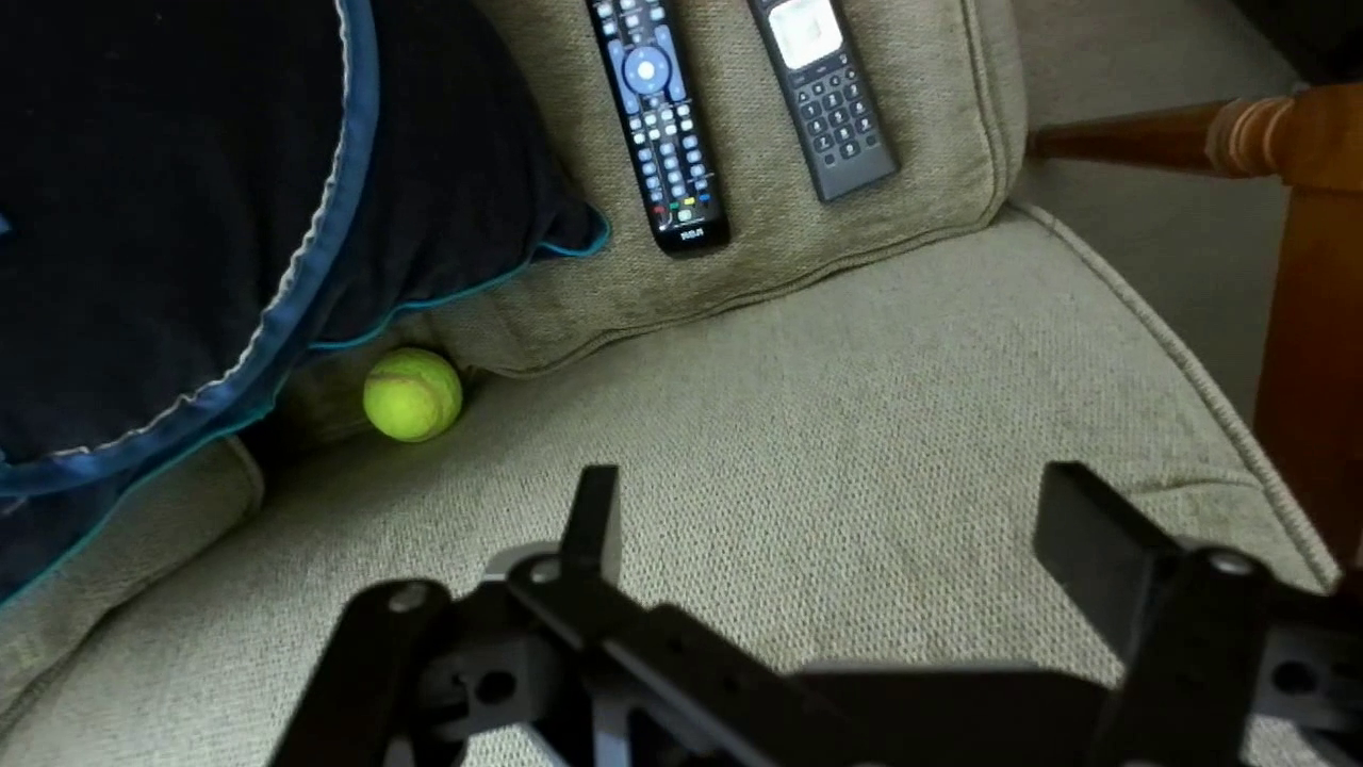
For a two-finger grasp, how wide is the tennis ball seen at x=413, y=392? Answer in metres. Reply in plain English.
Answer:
From the image, the width of the tennis ball seen at x=413, y=392 is estimated at 0.063 m.
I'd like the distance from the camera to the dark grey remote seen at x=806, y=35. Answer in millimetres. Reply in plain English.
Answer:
The camera sees the dark grey remote seen at x=806, y=35 at a depth of 438 mm.
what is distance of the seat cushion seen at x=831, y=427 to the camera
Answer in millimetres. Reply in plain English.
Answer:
Relative to the camera, the seat cushion seen at x=831, y=427 sits at a depth of 372 mm.
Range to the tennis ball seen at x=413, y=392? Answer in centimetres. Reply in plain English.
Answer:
The z-distance from the camera to the tennis ball seen at x=413, y=392 is 52.0 cm.
